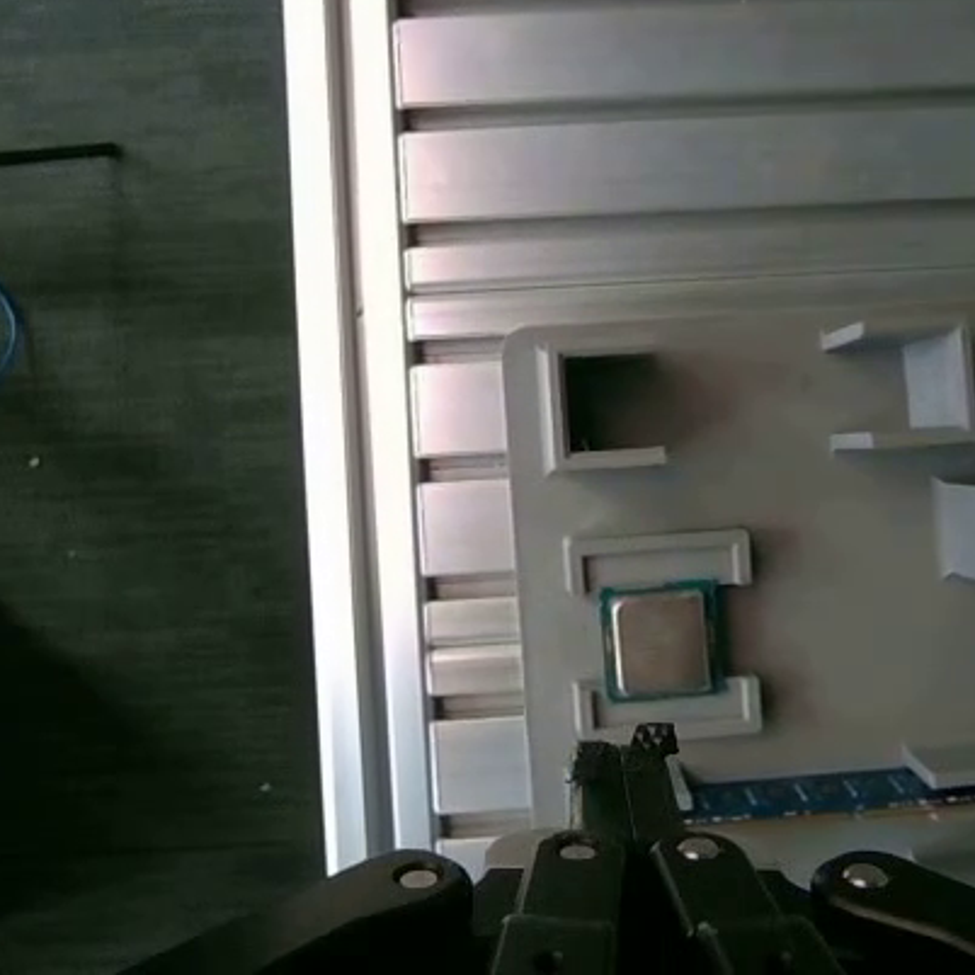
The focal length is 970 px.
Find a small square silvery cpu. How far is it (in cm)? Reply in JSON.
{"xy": [656, 629], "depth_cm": 30.5}
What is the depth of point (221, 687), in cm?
115.7
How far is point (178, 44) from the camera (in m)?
1.190
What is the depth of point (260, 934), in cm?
9.0
